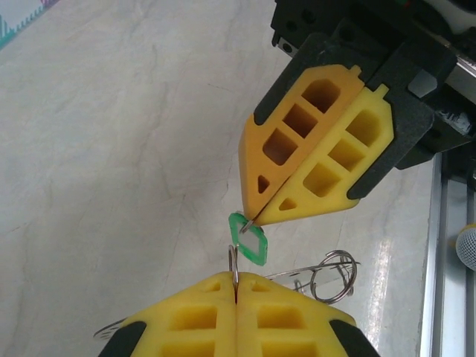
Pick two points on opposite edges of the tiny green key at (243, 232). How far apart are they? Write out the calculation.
True span ≈ 2.3 cm
Endpoints: (229, 218), (266, 255)
Apparent span = √((266 − 229)² + (255 − 218)²) = 52 px
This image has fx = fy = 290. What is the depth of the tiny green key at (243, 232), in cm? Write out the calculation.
Distance from the camera = focal length × true span ÷ apparent span = 290 × 2.3 ÷ 52 = 12.8 cm
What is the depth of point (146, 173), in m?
0.374
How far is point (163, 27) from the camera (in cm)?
52.2
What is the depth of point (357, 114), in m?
0.101
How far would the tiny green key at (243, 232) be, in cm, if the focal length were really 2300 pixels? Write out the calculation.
Distance from the camera = focal length × true span ÷ apparent span = 2300 × 2.3 ÷ 52 = 101.7 cm
